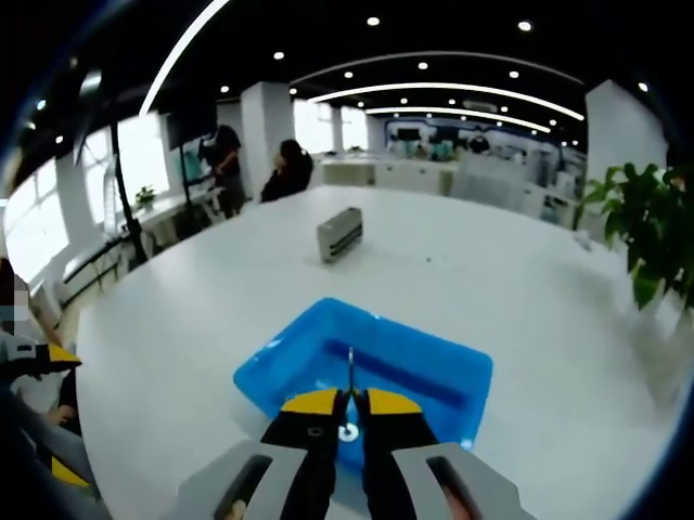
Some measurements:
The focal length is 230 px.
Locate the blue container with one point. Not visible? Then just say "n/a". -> (284, 352)
